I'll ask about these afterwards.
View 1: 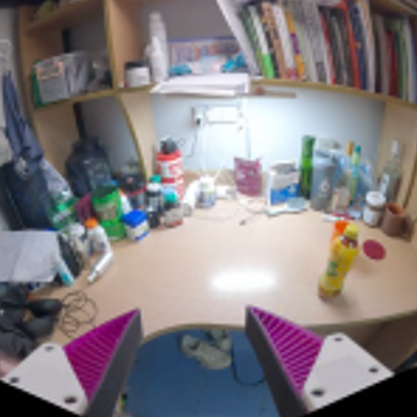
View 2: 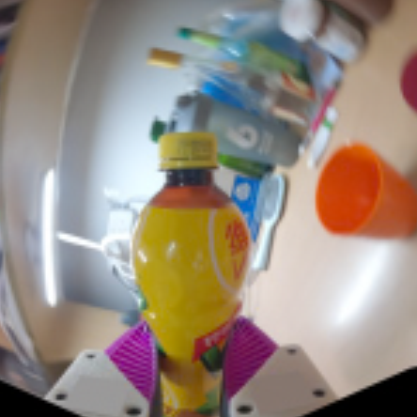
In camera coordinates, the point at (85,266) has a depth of 75.6 cm.
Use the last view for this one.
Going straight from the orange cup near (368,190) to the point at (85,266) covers 82.6 cm.
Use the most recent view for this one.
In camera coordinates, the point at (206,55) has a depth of 34.6 cm.
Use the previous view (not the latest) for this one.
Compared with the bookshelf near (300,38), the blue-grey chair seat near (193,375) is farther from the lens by 54.2 cm.
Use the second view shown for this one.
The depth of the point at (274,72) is 34.3 cm.
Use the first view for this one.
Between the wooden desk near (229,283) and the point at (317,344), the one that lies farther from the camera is the wooden desk near (229,283).
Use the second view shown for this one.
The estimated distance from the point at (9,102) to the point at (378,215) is 43.4 cm.
